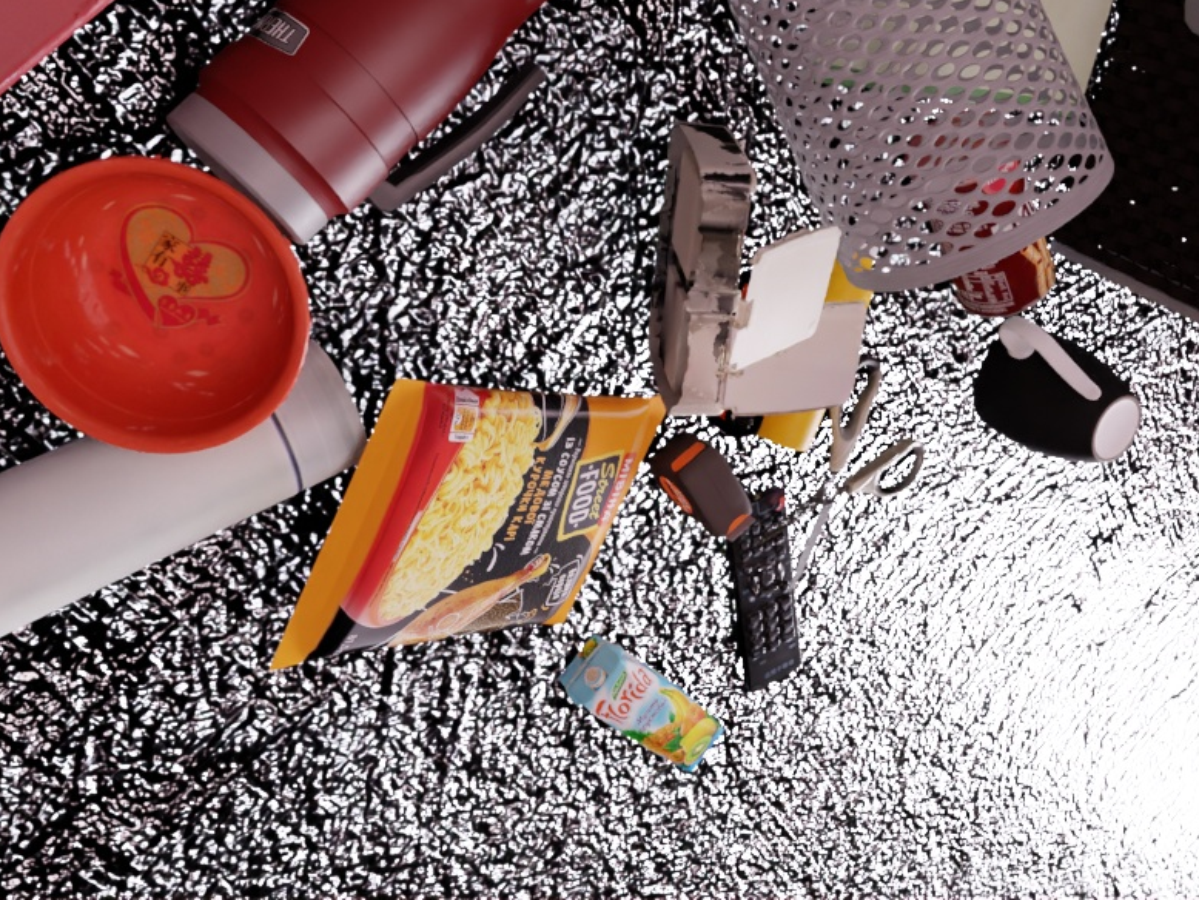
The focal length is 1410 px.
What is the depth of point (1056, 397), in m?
0.961
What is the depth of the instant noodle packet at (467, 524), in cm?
75.7
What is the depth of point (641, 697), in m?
0.890
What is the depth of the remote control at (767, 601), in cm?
95.2
